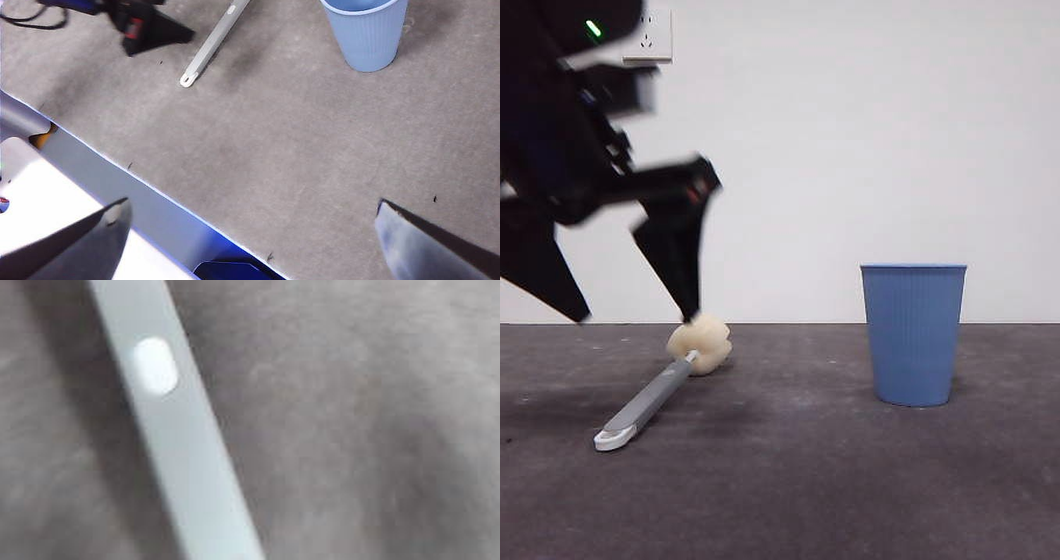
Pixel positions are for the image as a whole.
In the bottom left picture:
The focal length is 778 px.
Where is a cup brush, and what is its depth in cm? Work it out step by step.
Position in the image: (191, 487)
Endpoints: (158, 480), (230, 456)
Size in the image = sqrt((230 - 158)^2 + (480 - 456)^2) = 76 px
True size ≈ 2.0 cm
Depth = focal length * true size / size in the image = 778 * 2.0 / 76 = 20.5 cm
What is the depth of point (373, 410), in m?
0.224
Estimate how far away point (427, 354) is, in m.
0.229
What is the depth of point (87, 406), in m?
0.217
